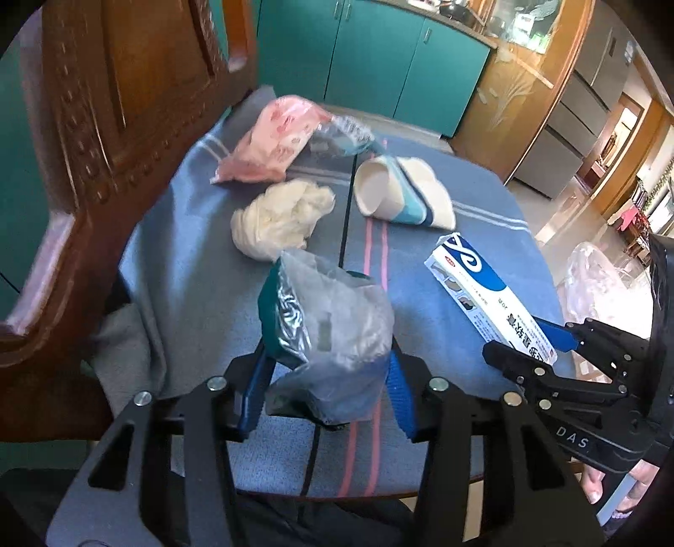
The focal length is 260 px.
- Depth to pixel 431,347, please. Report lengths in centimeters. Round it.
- 17 centimeters.
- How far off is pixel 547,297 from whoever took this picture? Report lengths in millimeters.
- 211 millimeters.
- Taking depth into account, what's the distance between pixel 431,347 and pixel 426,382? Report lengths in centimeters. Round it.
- 10 centimeters.
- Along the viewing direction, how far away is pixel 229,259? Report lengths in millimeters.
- 187 millimeters.
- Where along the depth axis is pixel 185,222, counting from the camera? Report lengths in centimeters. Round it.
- 20 centimeters.
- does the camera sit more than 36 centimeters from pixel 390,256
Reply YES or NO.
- NO.
